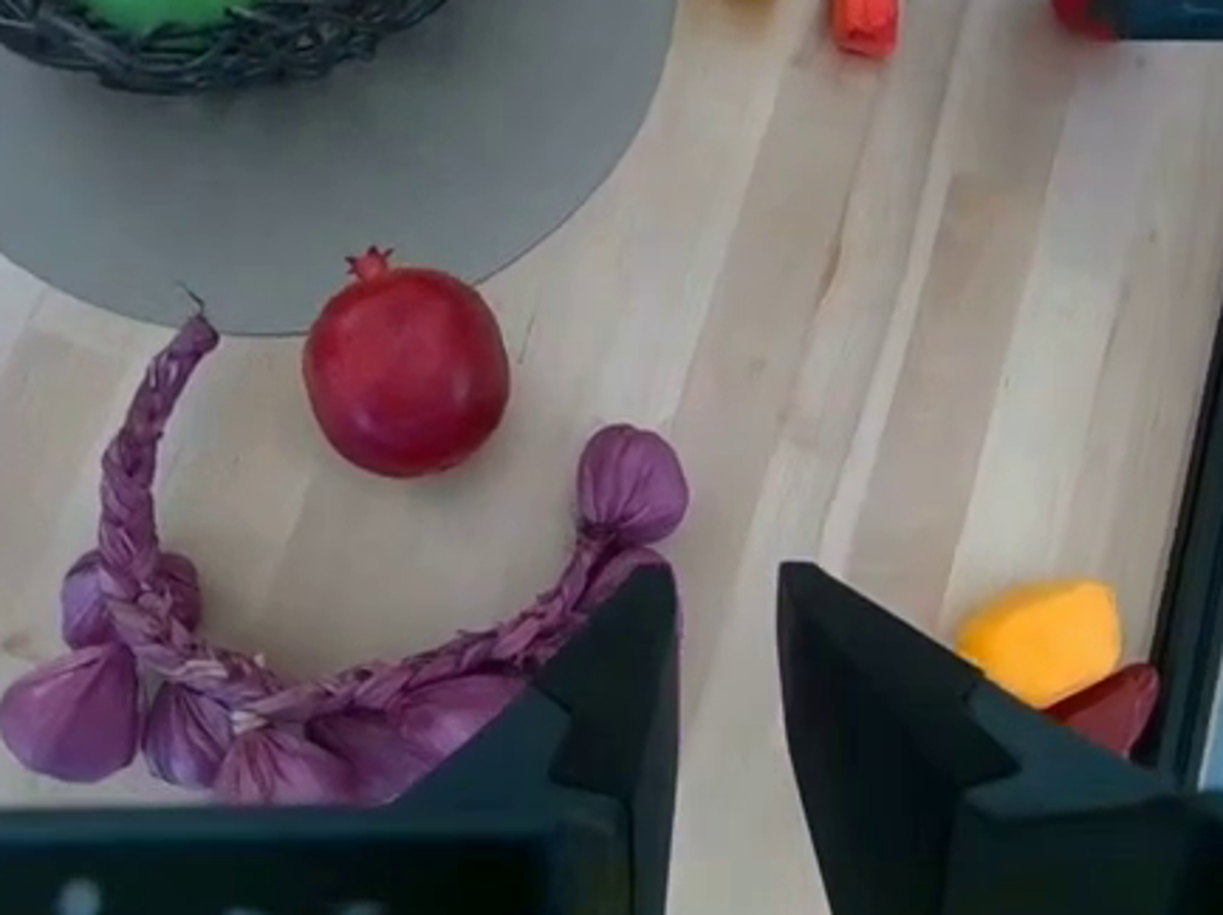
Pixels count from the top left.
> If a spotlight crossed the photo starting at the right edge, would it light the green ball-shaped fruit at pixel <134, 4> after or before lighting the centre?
after
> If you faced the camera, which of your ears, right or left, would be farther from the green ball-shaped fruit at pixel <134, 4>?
left
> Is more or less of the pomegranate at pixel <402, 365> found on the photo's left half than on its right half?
more
